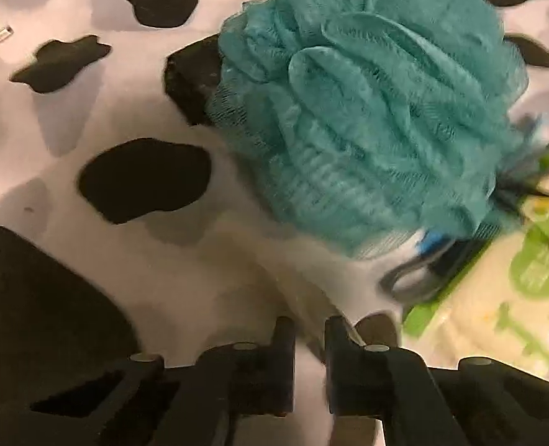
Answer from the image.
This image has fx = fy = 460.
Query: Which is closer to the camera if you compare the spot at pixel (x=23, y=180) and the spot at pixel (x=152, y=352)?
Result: The spot at pixel (x=152, y=352)
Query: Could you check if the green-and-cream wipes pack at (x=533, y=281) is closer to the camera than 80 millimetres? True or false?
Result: False
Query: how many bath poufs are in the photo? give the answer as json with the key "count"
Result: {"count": 1}
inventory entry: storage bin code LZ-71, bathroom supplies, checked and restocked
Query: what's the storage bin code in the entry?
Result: the storage bin code is LZ-71.
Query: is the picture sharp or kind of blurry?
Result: it's kind of blurry and soft overall.
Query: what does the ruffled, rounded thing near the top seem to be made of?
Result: it seems to be made of thin plastic or nylon mesh.
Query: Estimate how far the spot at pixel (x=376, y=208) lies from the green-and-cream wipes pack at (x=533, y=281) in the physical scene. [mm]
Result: 71 millimetres
